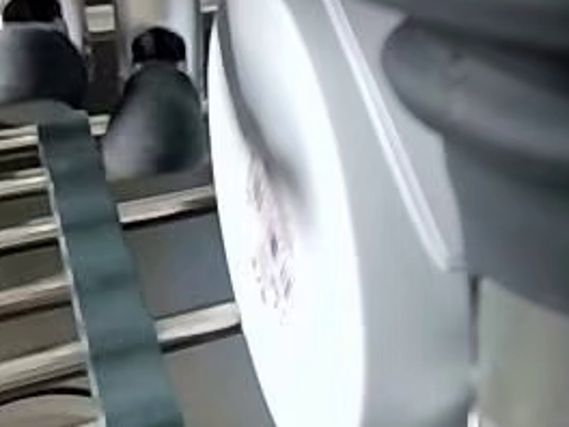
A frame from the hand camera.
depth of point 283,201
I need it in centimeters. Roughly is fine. 12 centimetres
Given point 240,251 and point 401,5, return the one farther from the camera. point 240,251
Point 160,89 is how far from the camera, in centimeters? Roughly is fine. 14 centimetres
